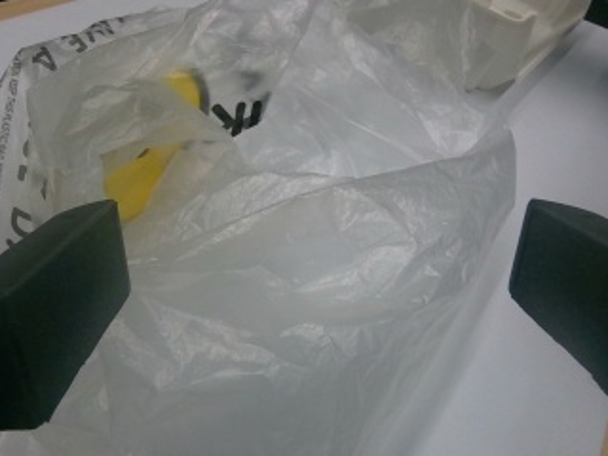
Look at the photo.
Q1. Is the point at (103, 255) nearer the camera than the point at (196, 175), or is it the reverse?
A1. point at (103, 255)

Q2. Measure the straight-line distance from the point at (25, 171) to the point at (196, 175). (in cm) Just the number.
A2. 8.6

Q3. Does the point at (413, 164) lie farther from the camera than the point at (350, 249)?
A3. Yes.

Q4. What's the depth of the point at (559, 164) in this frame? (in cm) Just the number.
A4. 35.4

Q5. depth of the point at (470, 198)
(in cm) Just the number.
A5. 19.2

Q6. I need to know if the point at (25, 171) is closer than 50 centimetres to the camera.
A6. Yes.

